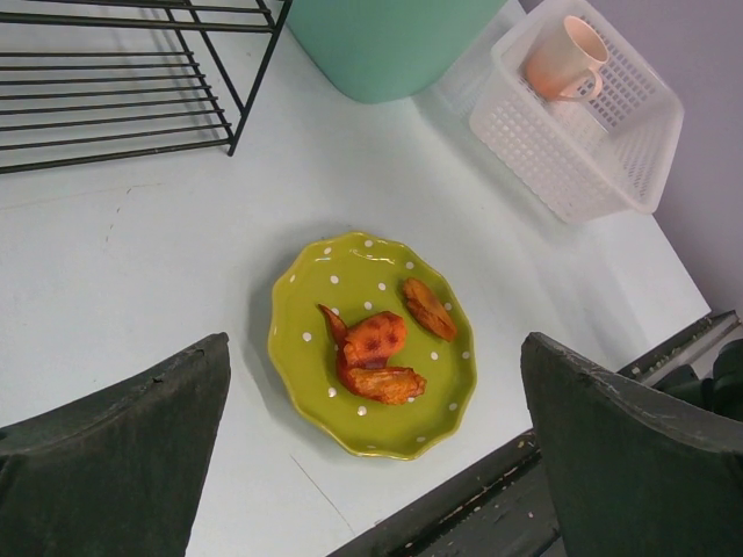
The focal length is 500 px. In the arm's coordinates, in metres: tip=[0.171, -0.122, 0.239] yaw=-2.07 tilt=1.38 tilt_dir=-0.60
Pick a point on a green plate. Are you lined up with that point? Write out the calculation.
Green plate: pixel (350, 269)
Spot straight below the gripper: (214, 456)
Gap right in the picture ~ 0.093 m
Gap up in the picture ~ 0.165 m
Picture right, in the arm's axes = (cos(yaw), sin(yaw)) = (cos(-2.07), sin(-2.07)) = (-0.479, -0.878)
Picture up, in the arm's axes = (-sin(yaw), cos(yaw)) = (0.878, -0.479)
Move = gap right * picture right + gap up * picture up = 0.093 * (-0.479, -0.878) + 0.165 * (0.878, -0.479) = (0.100, -0.161) m
Target = tip + move = (0.171, -0.122) + (0.100, -0.161) = (0.271, -0.283) m
Distance to move = sqrt(0.100**2 + (-0.161)**2) = 0.190 m
Lined up (within 0.02 m)? 0.190 >= 0.02, so no
